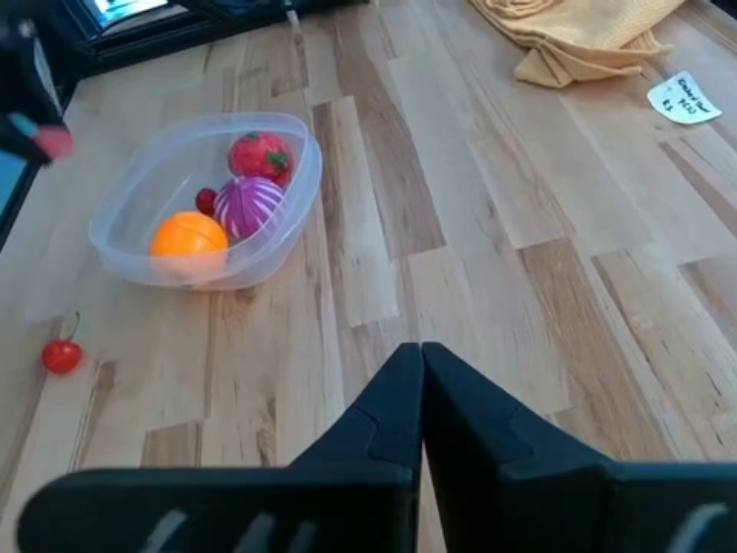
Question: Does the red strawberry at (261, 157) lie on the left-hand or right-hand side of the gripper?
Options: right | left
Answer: left

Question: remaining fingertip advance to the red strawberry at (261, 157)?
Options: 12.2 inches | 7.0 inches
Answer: 12.2 inches

